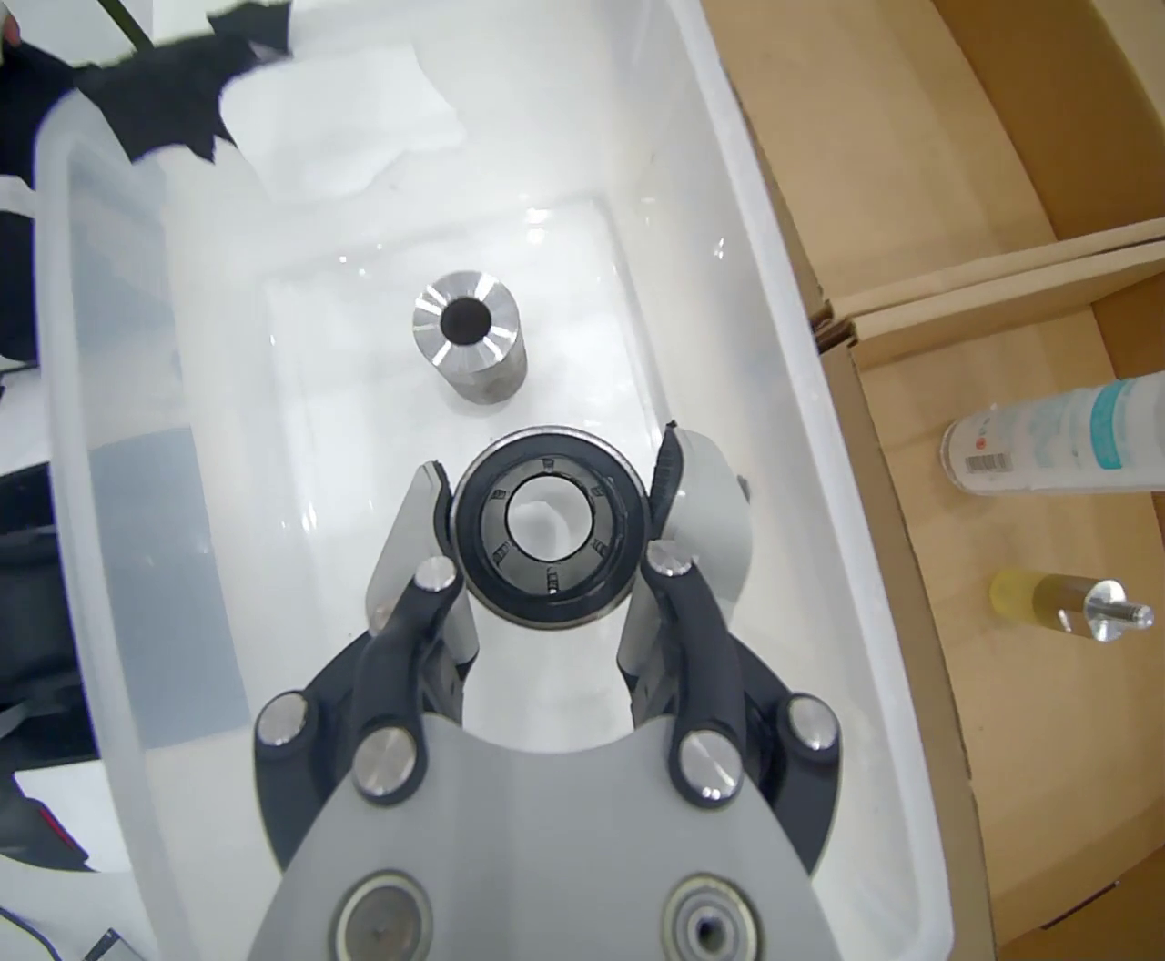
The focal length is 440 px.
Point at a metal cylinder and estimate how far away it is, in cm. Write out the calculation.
Position in the image: (469, 340)
Endpoints: (418, 348), (519, 329)
Size in pixels = √((519 - 418)² + (348 - 329)²) = 103 px
Actual size ≈ 3.6 cm
Distance = focal length · actual size / size in pixels = 440 · 3.6 / 103 = 15.4 cm
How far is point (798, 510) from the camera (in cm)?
12.3
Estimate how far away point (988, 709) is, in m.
0.189
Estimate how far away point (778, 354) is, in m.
0.112
